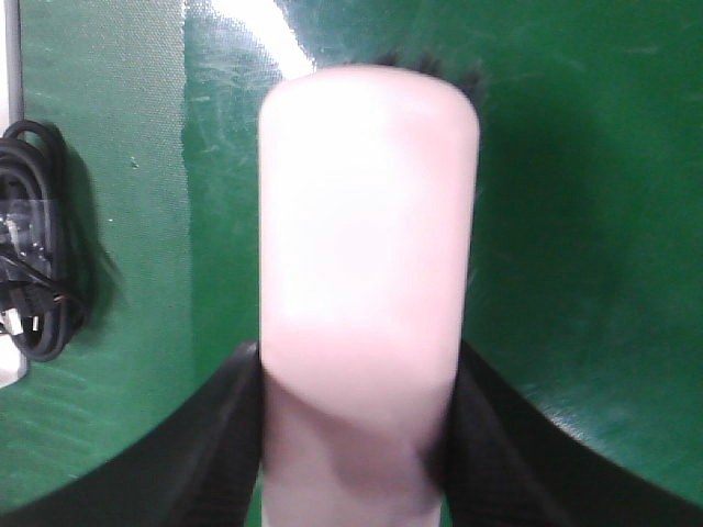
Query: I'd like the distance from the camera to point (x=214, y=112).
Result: Roughly 22cm.
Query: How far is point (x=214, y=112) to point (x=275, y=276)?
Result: Roughly 14cm.
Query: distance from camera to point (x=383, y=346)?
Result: Roughly 10cm.
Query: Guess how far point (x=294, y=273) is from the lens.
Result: Roughly 10cm.
